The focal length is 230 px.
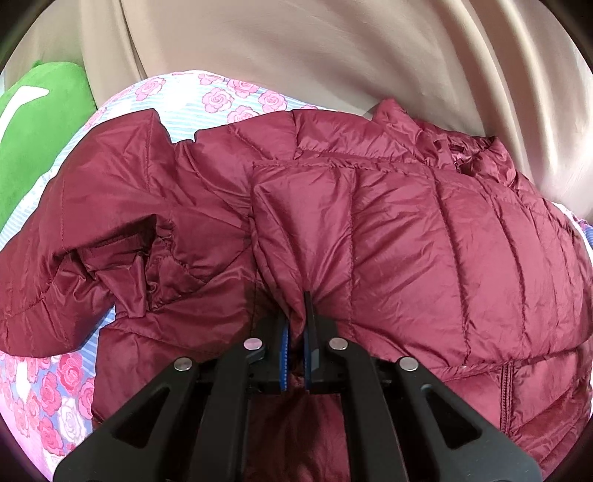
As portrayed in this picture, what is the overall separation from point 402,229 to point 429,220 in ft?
0.081

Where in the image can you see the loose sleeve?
(93, 208)

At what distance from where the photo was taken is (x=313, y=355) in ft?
0.246

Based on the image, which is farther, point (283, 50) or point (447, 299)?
point (283, 50)

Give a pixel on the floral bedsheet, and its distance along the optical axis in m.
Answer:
[222,100], 0.201 m

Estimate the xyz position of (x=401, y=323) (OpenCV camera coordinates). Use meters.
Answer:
(0.054, 0.041, 0.102)

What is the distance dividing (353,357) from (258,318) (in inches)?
2.05

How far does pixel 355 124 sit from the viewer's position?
0.166m

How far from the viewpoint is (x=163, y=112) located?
0.181 m

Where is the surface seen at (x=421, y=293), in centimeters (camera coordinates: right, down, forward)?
(6.9, 2.8, 10.9)

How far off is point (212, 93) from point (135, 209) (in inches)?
7.22

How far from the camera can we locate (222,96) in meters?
0.201

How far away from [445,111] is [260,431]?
14.14 inches

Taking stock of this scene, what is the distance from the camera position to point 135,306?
0.307ft

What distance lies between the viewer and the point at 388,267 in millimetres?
113

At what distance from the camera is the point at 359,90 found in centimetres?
22.3

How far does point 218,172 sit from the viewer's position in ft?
0.432

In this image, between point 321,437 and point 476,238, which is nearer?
point 321,437

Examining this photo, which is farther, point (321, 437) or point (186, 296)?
point (186, 296)
